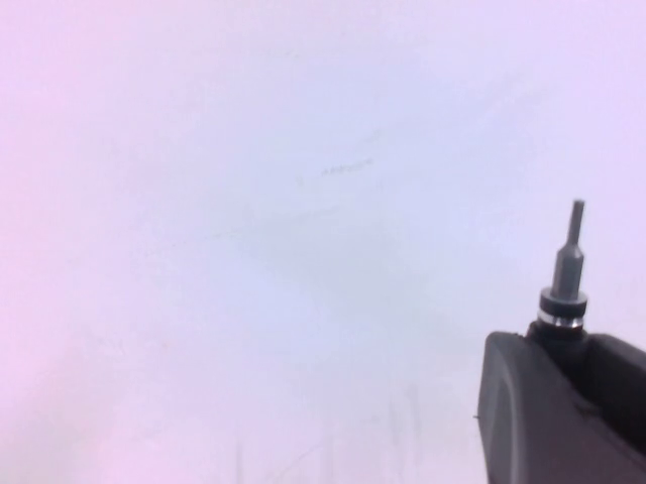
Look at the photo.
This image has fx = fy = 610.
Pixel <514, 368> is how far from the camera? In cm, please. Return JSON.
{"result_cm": 9.4}
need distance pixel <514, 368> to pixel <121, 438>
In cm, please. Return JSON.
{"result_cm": 22.8}
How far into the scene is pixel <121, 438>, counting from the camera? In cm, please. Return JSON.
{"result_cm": 27.7}
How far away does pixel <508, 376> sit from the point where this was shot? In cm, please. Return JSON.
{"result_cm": 9.3}
